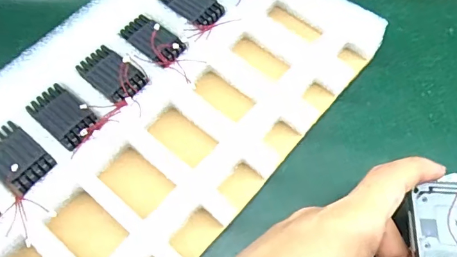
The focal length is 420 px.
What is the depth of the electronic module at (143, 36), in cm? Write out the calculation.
Endpoints: (129, 22), (178, 57)
Physical span ≈ 3.6 cm
Apparent span = √((178 − 129)² + (57 − 22)²) = 60 px
Depth = focal length × physical span / apparent span = 420 × 3.6 / 60 = 25.2 cm
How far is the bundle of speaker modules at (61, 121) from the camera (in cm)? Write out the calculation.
Endpoints: (32, 100), (78, 144)
Physical span ≈ 3.5 cm
Apparent span = √((78 − 32)² + (144 − 100)²) = 64 px
Depth = focal length × physical span / apparent span = 420 × 3.5 / 64 = 23.0 cm
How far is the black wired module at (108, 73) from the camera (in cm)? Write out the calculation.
Endpoints: (87, 56), (134, 94)
Physical span ≈ 3.5 cm
Apparent span = √((134 − 87)² + (94 − 56)²) = 60 px
Depth = focal length × physical span / apparent span = 420 × 3.5 / 60 = 24.5 cm
